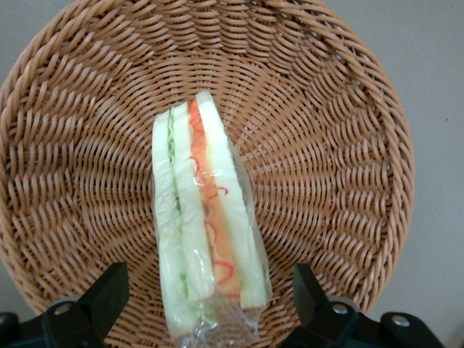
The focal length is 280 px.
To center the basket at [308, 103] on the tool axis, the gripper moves 7.2 centimetres to the right and 10.0 centimetres up.
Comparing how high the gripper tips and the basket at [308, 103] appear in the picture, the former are lower.
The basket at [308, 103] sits 22.4 centimetres from the camera.
